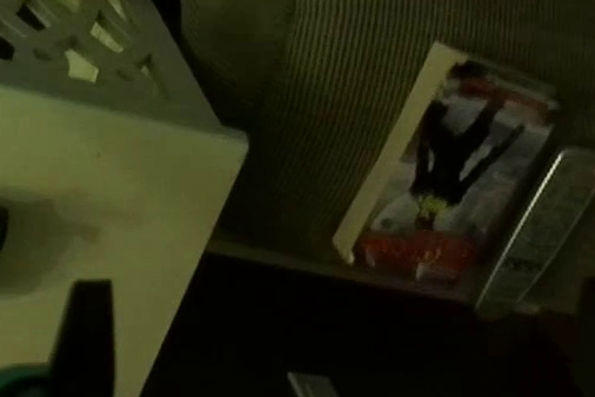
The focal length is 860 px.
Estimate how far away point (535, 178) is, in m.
0.66
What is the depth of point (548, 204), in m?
0.68
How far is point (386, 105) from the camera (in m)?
0.62
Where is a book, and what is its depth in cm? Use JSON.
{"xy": [469, 133], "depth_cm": 61.2}
